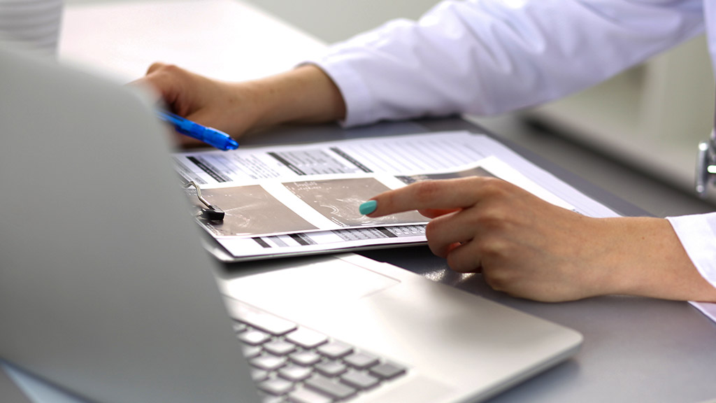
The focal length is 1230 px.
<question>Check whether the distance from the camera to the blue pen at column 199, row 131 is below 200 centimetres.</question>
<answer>Yes</answer>
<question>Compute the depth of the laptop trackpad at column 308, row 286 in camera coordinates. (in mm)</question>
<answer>The laptop trackpad at column 308, row 286 sits about 750 millimetres away.</answer>
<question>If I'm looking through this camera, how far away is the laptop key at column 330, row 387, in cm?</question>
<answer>Somewhere near 64.4 centimetres.</answer>
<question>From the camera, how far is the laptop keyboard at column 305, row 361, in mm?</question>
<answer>Maybe 663 millimetres.</answer>
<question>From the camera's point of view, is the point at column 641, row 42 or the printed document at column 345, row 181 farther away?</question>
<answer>The point at column 641, row 42, it's more distant.</answer>
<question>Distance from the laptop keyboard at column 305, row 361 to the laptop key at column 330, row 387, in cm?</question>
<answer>Looks like 2.6 centimetres.</answer>
